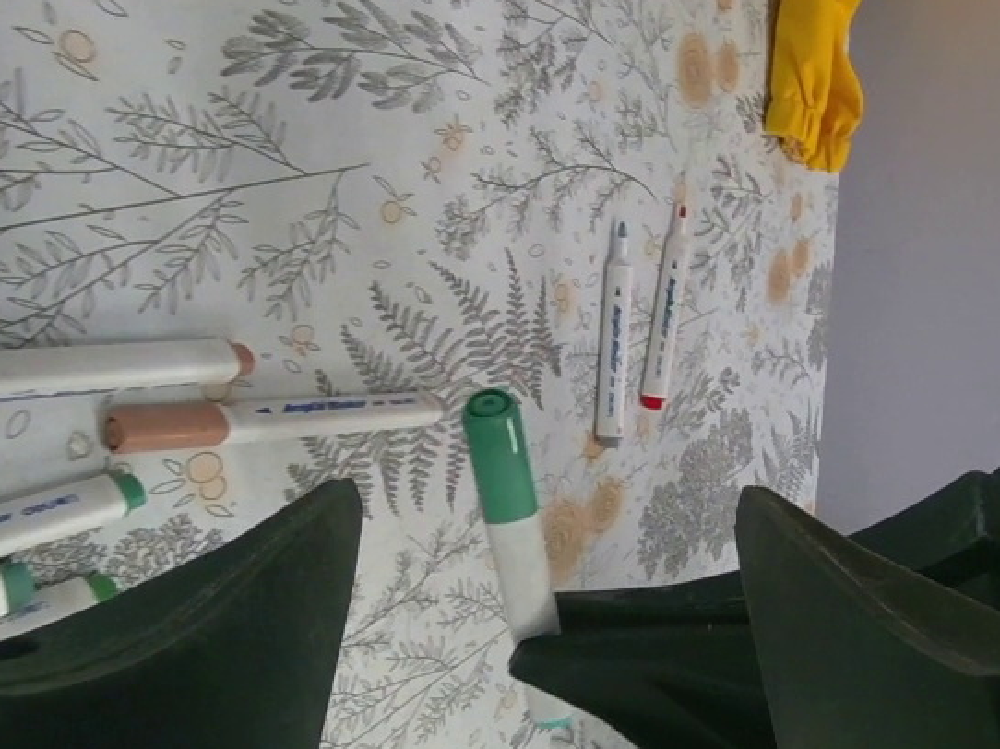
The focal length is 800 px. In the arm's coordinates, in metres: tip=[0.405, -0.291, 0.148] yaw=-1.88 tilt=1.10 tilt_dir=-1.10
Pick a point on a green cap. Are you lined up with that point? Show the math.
Green cap: pixel (491, 417)
Going straight down, the gripper lands at: (183, 411)
Gap right in the image ≈ 0.007 m
Gap up in the image ≈ 0.011 m
Image right, in the arm's axes = (cos(yaw), sin(yaw)) = (cos(-1.88), sin(-1.88)) = (-0.304, -0.953)
Image up, in the arm's axes = (-sin(yaw), cos(yaw)) = (0.953, -0.304)
Move = gap right × image right + gap up × image up = 0.007 × (-0.304, -0.953) + 0.011 × (0.953, -0.304) = (0.008, -0.010) m
New position = tip + move = (0.405, -0.291) + (0.008, -0.010) = (0.413, -0.301) m
Distance to move = √(0.008² + (-0.010)²) = 0.013 m
Lined up (within 0.02 m)? 0.013 < 0.02, so yes
